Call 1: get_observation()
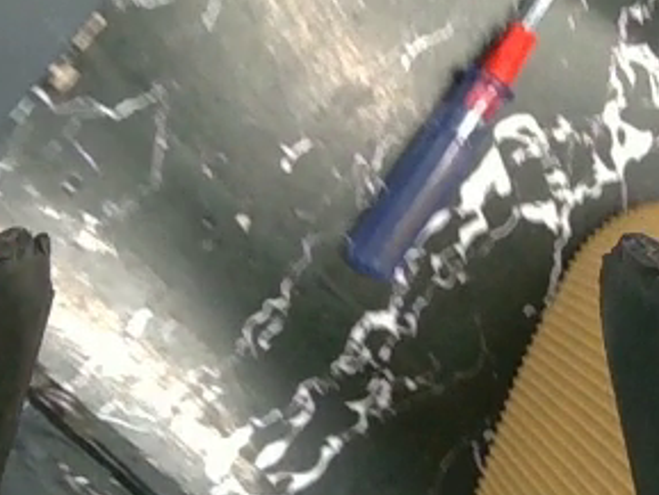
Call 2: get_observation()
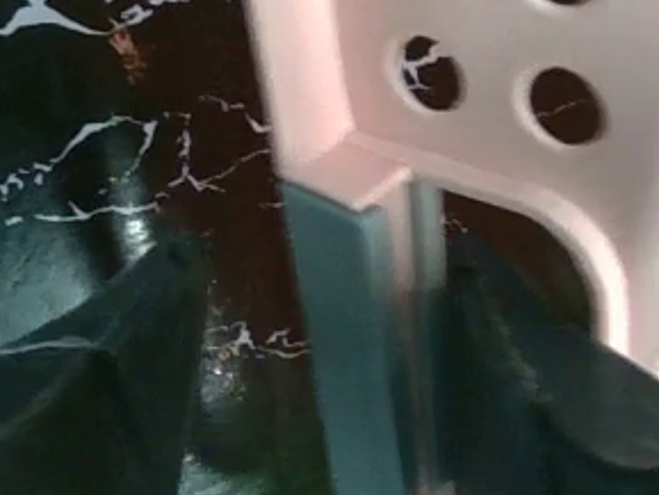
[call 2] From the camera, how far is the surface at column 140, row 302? 11.2 cm
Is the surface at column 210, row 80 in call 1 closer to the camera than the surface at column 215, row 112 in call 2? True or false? false
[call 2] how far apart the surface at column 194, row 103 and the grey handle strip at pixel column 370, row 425 11.2 cm
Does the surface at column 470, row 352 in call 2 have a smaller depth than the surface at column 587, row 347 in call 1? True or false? true
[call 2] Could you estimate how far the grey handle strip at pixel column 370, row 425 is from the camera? 13.0 cm
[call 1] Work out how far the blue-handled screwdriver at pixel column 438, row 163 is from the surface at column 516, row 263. 6.4 cm
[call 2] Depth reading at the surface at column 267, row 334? 24.1 cm
